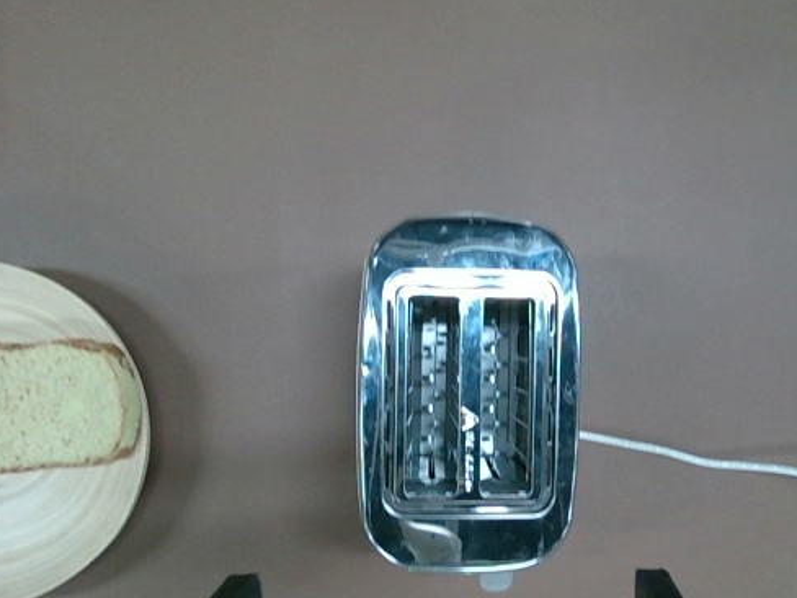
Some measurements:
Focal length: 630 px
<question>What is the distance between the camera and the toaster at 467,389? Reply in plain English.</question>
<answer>Depth: 0.436 m.</answer>
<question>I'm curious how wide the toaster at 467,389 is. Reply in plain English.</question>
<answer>About 0.155 m across.</answer>
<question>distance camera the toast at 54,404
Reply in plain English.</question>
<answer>Roughly 0.541 m from the viewpoint.</answer>
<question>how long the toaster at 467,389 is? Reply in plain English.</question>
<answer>My estimate is 0.244 m.</answer>
